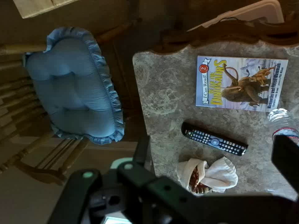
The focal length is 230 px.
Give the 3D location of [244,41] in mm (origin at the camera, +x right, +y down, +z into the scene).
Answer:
(236, -177, 554)

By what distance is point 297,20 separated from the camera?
1.978ft

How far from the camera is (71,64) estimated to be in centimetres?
88.8

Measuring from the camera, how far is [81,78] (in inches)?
35.67

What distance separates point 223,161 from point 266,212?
2.296 ft

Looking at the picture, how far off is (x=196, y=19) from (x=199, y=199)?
41.97 inches

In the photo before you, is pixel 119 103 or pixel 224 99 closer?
pixel 224 99

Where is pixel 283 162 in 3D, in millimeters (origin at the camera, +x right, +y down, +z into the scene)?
(85, 32, 137)

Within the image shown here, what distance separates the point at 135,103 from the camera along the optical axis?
1.16 metres

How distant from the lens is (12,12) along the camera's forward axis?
1380mm

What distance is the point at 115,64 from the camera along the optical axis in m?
1.19

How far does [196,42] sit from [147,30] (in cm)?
58.3

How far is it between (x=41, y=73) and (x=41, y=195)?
82.3 centimetres

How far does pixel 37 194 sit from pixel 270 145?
1350mm

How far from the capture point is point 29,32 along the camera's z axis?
140.5cm

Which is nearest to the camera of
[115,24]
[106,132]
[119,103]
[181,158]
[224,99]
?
[224,99]

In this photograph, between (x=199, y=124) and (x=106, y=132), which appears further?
(x=106, y=132)

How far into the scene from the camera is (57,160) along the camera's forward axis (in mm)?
1003

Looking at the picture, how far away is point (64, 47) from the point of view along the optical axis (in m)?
0.87

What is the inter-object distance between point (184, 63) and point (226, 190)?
0.51m

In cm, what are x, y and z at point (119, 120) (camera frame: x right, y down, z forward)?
(-12.1, 3.8, 96.2)

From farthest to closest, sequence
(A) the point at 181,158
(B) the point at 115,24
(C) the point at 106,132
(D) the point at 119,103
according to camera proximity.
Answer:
1. (B) the point at 115,24
2. (C) the point at 106,132
3. (D) the point at 119,103
4. (A) the point at 181,158

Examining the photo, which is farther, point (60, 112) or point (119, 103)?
point (60, 112)
